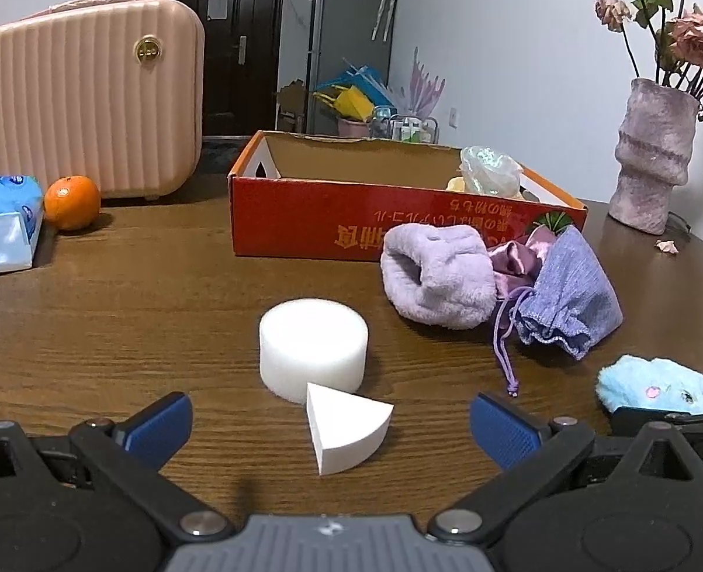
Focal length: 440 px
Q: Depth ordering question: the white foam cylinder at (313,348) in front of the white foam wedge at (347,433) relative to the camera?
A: no
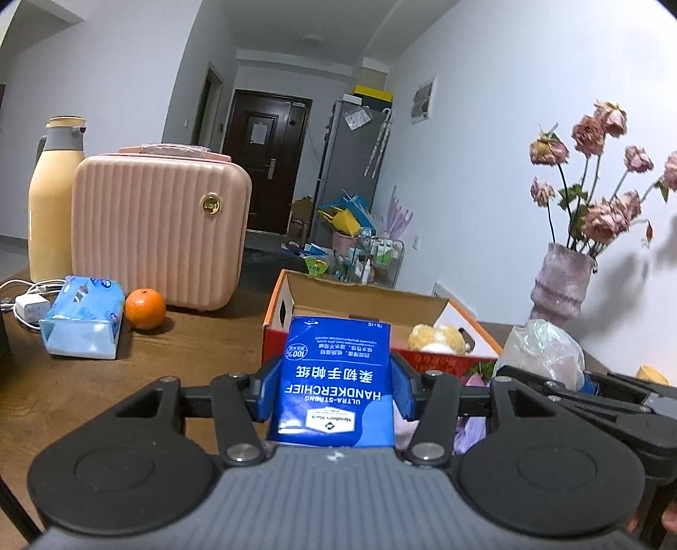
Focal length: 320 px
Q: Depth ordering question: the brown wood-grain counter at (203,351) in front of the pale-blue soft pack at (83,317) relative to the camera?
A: no
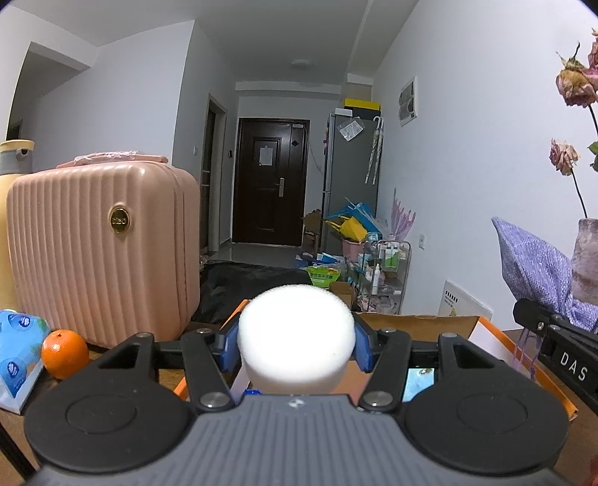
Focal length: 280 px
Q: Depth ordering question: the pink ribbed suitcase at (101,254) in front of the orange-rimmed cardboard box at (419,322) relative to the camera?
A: yes
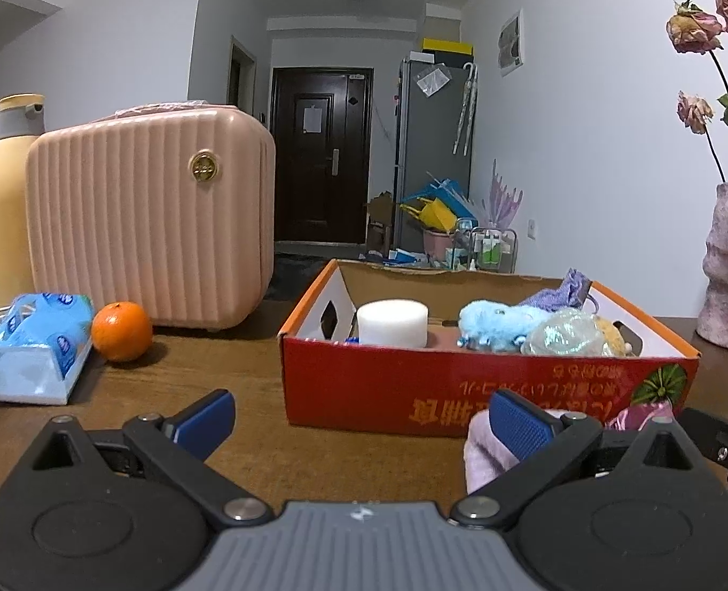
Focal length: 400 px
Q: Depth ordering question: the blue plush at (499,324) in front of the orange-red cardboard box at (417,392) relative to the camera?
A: no
